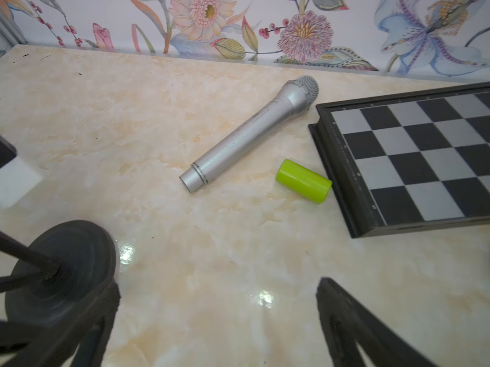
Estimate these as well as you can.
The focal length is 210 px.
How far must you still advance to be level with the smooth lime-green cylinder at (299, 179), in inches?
Still 6.4 inches.

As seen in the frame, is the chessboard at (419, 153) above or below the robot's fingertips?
In the frame, the chessboard at (419, 153) is above the robot's fingertips.

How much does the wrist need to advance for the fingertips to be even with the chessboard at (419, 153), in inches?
Close to 6.6 inches.

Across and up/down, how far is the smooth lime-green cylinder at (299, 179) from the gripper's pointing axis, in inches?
Move the gripper 3.8 inches to the right and 1.1 inches down.

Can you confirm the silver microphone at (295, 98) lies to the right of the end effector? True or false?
true

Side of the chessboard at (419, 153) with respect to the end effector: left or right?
Right, I think.

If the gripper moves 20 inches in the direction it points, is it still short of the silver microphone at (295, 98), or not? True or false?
false

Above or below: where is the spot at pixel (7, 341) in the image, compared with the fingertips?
The spot at pixel (7, 341) appears below the fingertips in the image.

